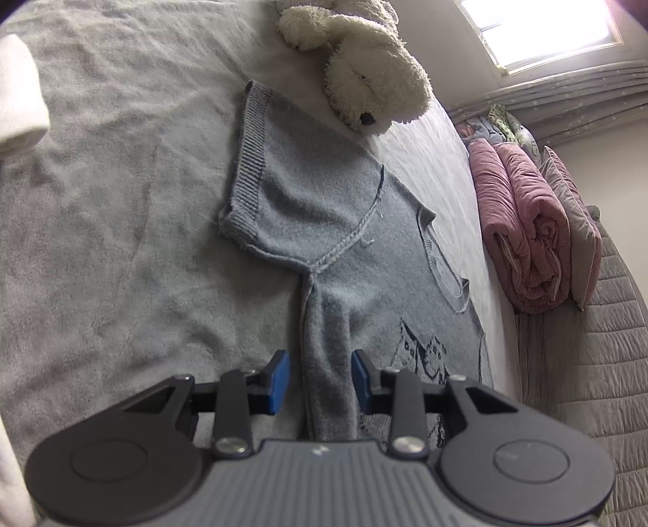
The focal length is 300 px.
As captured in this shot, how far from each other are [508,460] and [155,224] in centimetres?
15.9

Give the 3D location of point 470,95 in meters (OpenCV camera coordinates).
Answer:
(1.170, -1.468, 1.781)

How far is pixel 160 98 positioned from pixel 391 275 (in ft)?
0.812

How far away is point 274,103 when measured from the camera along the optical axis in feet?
0.707

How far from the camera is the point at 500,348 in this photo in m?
0.682

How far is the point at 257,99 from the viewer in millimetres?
200

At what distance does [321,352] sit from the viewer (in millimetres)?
186

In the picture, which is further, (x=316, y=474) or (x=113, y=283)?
(x=113, y=283)

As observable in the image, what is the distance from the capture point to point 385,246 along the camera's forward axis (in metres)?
0.296

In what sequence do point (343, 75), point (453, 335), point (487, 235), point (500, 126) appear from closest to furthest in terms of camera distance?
point (343, 75), point (453, 335), point (487, 235), point (500, 126)

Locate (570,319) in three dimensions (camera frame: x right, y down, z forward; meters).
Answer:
(1.012, 0.136, 0.902)

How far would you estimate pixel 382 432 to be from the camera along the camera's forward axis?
220 mm

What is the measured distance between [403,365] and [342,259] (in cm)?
11.9

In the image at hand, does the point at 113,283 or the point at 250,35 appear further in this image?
the point at 250,35

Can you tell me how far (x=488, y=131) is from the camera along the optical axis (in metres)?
1.529

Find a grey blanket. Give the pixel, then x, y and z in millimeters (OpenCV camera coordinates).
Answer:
[101, 203], at (-99, -37, 109)

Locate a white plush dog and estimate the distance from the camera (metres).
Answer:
(365, 77), 0.274 metres

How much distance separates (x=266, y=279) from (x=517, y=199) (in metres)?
1.000

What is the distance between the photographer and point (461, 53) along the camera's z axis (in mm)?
1581
